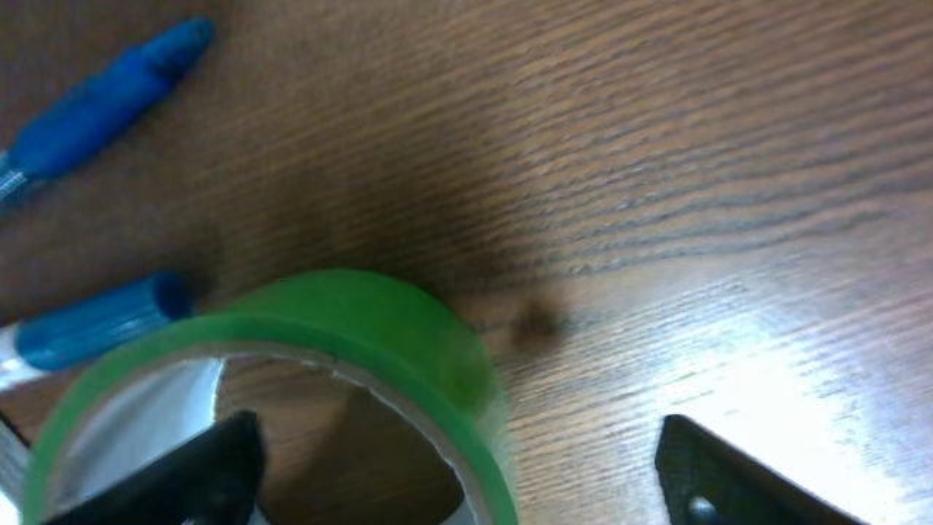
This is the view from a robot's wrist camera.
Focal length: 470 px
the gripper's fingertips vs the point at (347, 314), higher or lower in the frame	Lower.
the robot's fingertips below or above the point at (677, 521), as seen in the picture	Above.
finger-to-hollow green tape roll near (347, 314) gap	34 mm.
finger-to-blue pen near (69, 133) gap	117 mm.
